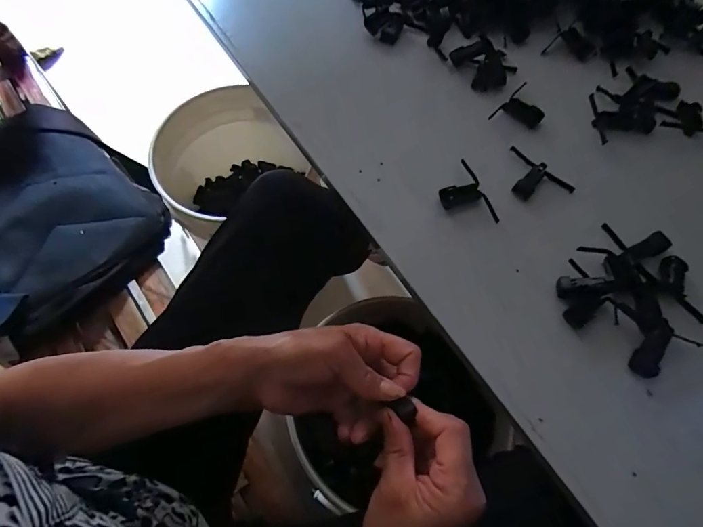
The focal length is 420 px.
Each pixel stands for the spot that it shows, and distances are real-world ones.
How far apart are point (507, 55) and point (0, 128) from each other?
90.5cm

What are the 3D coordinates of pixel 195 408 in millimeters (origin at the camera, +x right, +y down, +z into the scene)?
(-113, 105, 302)

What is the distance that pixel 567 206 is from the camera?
457 millimetres

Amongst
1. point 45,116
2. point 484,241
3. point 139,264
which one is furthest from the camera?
point 45,116

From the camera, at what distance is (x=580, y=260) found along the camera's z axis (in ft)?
1.36

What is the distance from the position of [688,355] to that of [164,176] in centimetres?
95.3

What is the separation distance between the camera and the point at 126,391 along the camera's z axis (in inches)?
11.90

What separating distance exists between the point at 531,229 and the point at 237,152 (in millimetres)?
710

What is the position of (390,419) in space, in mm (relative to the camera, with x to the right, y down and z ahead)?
(27, 108, 288)

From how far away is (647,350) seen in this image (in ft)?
1.24

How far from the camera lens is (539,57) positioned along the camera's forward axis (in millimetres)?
570

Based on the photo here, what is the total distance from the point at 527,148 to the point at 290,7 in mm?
794

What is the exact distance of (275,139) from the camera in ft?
3.10

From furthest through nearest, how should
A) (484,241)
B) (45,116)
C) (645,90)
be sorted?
(45,116) → (645,90) → (484,241)

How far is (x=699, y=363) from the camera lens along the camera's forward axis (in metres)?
0.39

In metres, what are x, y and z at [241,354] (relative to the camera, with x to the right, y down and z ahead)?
(-0.076, 0.063, 0.289)

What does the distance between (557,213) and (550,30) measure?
304mm

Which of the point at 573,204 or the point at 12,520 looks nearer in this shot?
the point at 12,520

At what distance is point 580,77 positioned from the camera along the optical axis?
0.55 m

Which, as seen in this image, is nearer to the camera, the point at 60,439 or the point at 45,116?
the point at 60,439

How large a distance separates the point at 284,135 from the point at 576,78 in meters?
0.60

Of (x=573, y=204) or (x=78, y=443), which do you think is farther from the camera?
(x=573, y=204)

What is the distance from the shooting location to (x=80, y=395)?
299 millimetres
